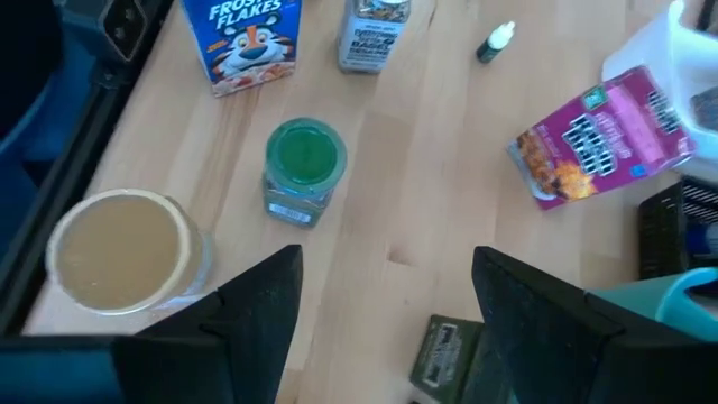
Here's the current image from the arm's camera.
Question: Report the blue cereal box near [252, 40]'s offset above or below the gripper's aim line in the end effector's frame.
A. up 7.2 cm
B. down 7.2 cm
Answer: A

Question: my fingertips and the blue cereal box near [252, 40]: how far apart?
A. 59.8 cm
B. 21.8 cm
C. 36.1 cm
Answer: B

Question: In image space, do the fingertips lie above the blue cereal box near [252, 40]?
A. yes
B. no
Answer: B

